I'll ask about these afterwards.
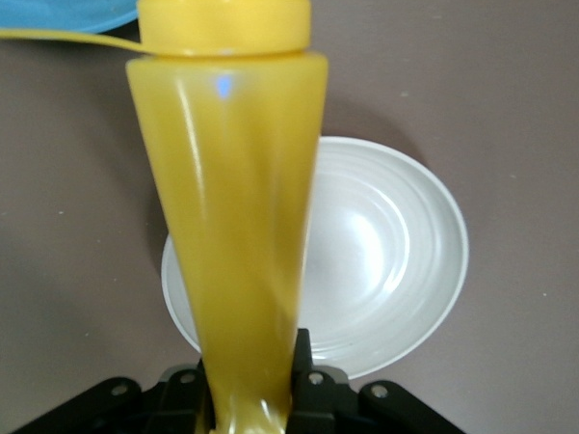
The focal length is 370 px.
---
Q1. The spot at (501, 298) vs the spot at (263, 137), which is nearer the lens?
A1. the spot at (263, 137)

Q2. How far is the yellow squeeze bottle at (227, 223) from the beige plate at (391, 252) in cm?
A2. ~20.2 cm

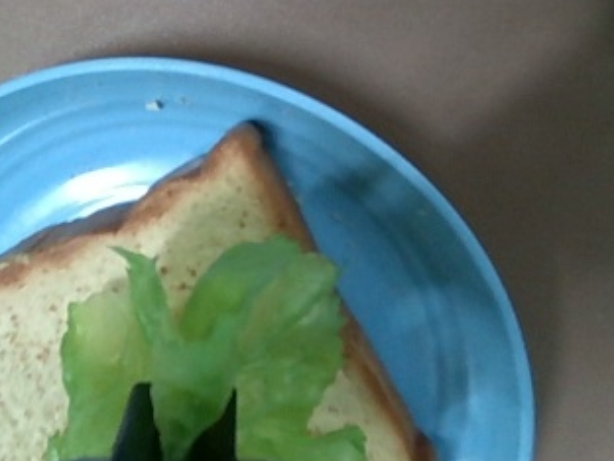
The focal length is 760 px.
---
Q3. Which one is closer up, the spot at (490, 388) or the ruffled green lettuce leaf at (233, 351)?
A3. the ruffled green lettuce leaf at (233, 351)

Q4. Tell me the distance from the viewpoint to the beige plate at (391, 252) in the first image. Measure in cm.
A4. ~26.2 cm

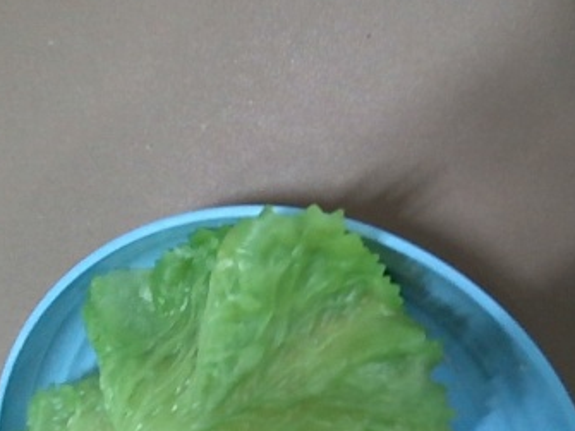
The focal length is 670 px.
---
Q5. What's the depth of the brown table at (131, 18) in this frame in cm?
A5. ~22.1 cm

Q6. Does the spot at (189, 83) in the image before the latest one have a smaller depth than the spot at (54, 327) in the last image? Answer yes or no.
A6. yes

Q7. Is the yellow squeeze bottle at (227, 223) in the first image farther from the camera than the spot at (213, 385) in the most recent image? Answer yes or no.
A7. no

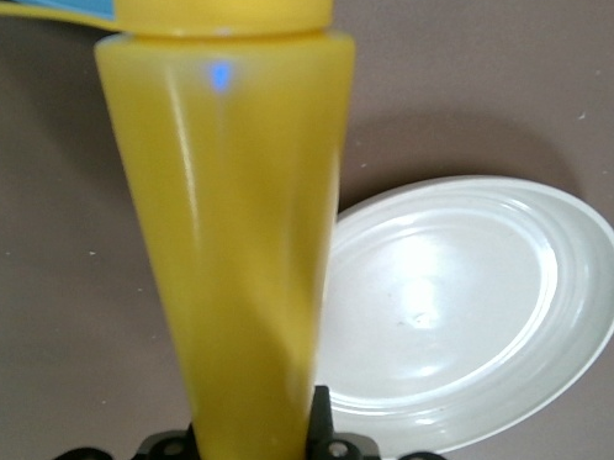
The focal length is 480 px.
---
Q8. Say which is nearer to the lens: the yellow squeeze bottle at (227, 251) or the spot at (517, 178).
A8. the yellow squeeze bottle at (227, 251)

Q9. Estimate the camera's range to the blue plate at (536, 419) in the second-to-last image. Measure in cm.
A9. ~18.9 cm

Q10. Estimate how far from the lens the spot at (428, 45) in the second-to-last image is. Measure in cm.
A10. ~19.6 cm

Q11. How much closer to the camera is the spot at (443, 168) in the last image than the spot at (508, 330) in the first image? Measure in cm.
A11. 11.5 cm

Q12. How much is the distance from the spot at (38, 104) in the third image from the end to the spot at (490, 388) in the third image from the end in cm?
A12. ~14.1 cm

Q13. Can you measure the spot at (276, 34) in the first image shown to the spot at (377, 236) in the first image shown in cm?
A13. ~19.9 cm

